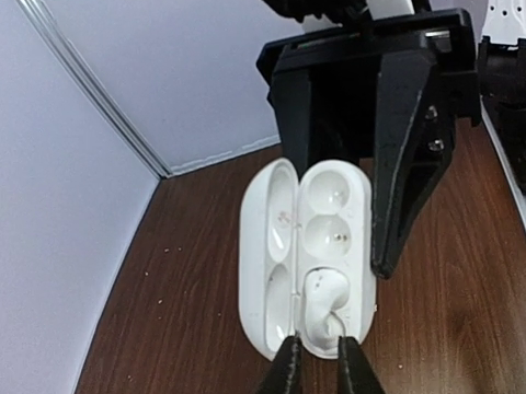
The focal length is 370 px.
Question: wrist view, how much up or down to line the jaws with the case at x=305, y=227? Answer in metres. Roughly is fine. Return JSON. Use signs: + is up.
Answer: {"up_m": 0.02}

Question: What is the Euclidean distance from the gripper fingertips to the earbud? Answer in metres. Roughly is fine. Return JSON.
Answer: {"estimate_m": 0.02}

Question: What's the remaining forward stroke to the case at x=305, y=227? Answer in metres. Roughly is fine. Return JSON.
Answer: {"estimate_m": 0.03}

